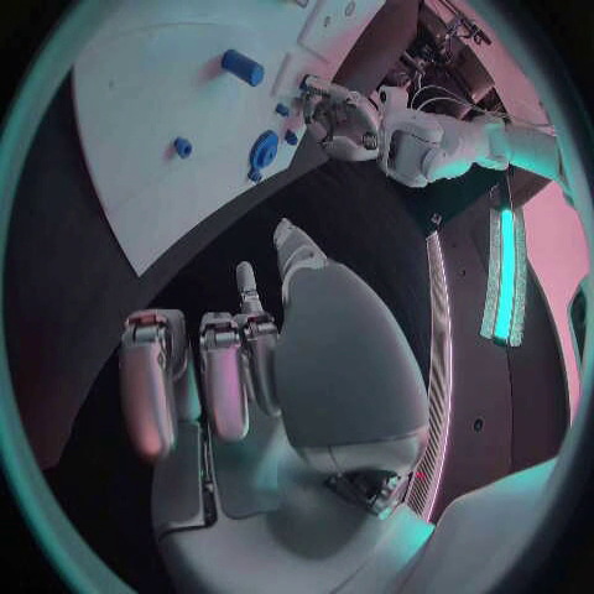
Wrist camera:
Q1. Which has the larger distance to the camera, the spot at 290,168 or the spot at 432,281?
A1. Measured from the camera, the farther of the spot at 290,168 and the spot at 432,281 is the spot at 432,281.

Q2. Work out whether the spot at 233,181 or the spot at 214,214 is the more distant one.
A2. Seen from the camera, of the spot at 233,181 and the spot at 214,214 the further one is the spot at 214,214.

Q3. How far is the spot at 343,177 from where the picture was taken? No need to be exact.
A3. In camera coordinates, the spot at 343,177 has a depth of 137 cm.

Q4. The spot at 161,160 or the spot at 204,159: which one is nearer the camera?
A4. Of the two, the spot at 161,160 and the spot at 204,159, the one nearest the camera is the spot at 161,160.

